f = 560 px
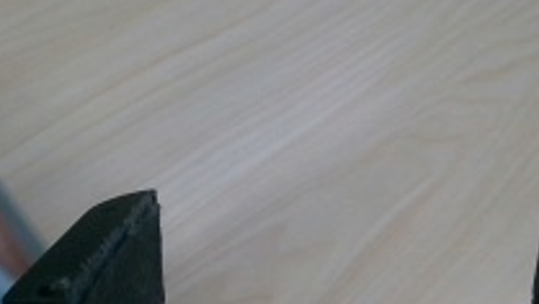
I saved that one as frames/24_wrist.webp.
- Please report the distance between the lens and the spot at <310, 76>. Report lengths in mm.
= 321
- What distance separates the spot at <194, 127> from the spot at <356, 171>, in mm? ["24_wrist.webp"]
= 88
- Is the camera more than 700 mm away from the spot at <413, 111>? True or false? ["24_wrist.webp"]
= False
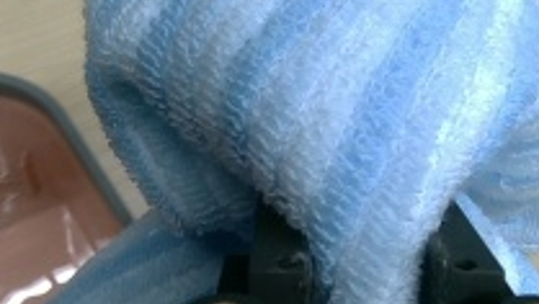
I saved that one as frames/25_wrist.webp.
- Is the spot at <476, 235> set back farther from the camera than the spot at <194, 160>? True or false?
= False
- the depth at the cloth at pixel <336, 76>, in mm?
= 87
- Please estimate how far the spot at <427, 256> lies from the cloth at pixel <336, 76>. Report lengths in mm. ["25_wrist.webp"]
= 31
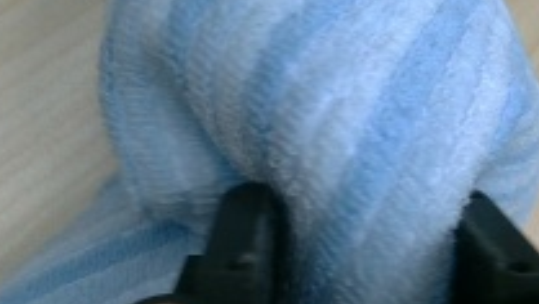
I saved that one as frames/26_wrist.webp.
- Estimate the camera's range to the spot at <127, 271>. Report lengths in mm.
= 144
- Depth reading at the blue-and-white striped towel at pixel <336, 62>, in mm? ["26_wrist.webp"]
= 91
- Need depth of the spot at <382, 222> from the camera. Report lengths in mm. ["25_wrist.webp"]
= 82
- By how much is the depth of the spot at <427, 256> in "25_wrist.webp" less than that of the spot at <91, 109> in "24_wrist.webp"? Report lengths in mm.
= 211
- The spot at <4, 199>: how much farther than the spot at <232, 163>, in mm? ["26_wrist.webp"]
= 53
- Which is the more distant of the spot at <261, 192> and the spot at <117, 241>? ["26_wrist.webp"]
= spot at <117, 241>
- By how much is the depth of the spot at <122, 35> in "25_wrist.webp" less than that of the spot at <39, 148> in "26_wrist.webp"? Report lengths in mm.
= 66
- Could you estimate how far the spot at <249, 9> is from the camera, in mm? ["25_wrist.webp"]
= 92
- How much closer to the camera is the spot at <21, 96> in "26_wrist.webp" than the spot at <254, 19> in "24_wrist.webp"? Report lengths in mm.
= 166
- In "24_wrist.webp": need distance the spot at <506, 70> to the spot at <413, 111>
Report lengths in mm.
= 76
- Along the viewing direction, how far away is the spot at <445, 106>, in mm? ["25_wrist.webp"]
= 87
